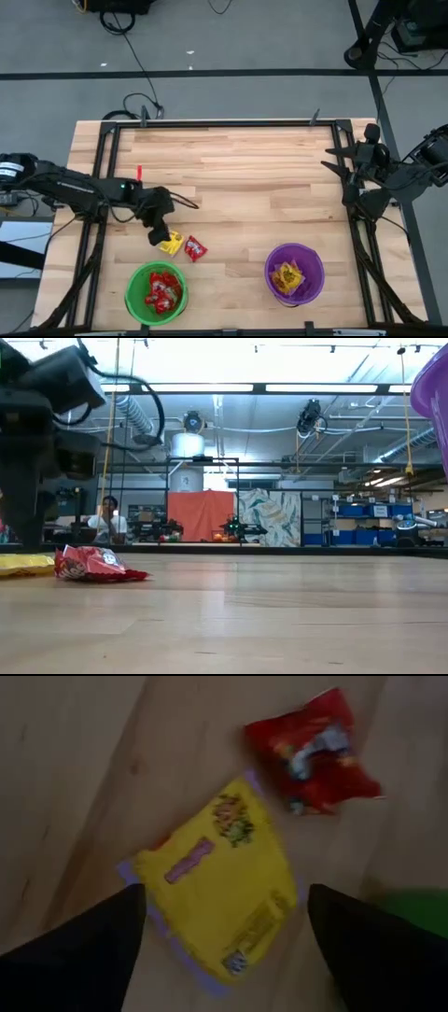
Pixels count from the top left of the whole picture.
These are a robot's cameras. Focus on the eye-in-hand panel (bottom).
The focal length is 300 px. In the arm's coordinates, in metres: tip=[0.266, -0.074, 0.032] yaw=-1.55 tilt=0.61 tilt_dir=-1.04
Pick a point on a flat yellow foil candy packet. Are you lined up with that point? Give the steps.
Flat yellow foil candy packet: pixel (217, 897)
Spot straight below the gripper: (201, 889)
Gap right in the picture ≈ 0.008 m
Gap up in the picture ≈ -0.004 m
Picture right, in the arm's axes = (cos(yaw), sin(yaw)) = (cos(-1.55), sin(-1.55)) = (0.021, -1.000)
Picture up, in the arm's axes = (-sin(yaw), cos(yaw)) = (1.000, 0.021)
Move = gap right × picture right + gap up × picture up = 0.008 × (0.021, -1.000) + (-0.004) × (1.000, 0.021) = (-0.004, -0.008) m
Goal = tip + move = (0.266, -0.074) + (-0.004, -0.008) = (0.262, -0.082) m
Distance to move = √((-0.004)² + (-0.008)²) = 0.009 m
Lined up (within 0.02 m)? 0.009 < 0.02, so yes
